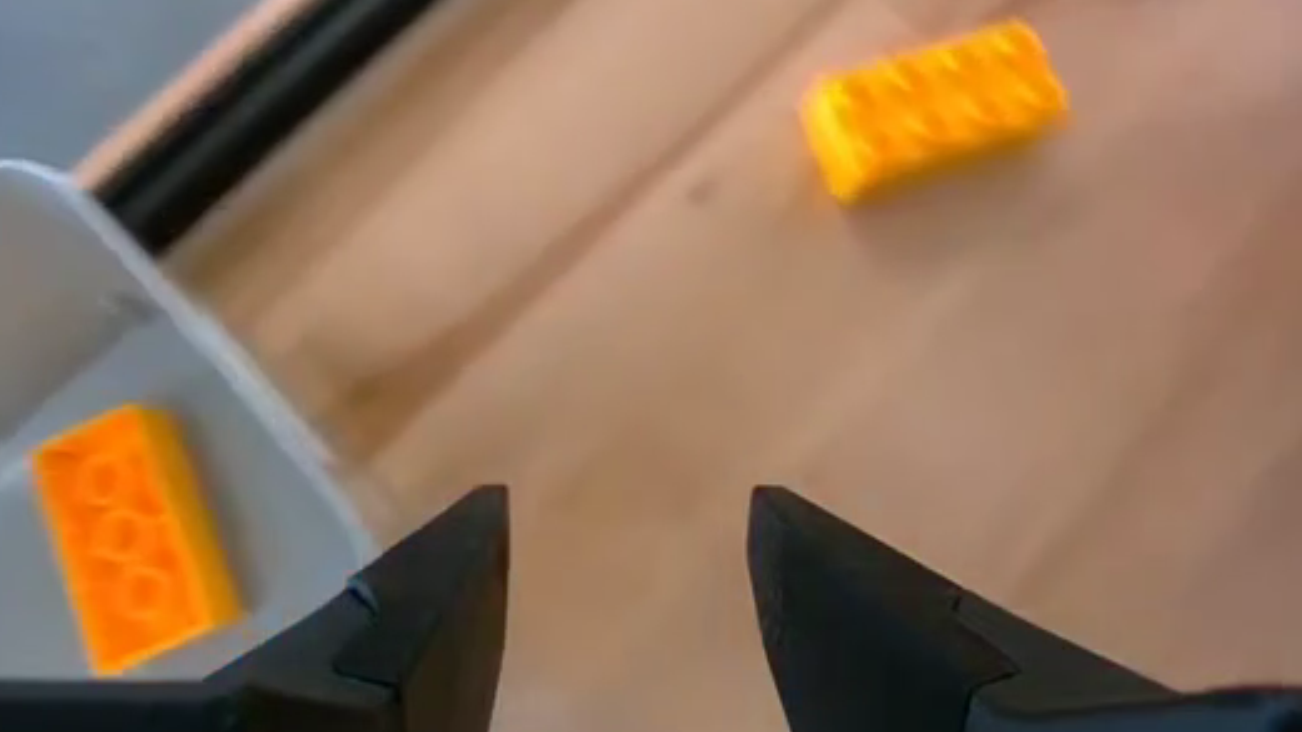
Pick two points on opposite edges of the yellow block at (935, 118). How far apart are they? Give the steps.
True size ≈ 3.6 cm
Endpoints: (914, 50), (952, 169)
Apparent size = sqrt((952 - 914)^2 + (169 - 50)^2) = 125 px
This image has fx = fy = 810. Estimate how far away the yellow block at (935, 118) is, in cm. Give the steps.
Distance = focal length * true size / apparent size = 810 * 3.6 / 125 = 23.3 cm
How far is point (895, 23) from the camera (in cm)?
25.8
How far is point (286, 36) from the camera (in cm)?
25.1
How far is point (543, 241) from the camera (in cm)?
25.1
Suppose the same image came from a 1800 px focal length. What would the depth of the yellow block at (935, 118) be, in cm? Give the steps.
Distance = focal length * true size / apparent size = 1800 * 3.6 / 125 = 51.8 cm
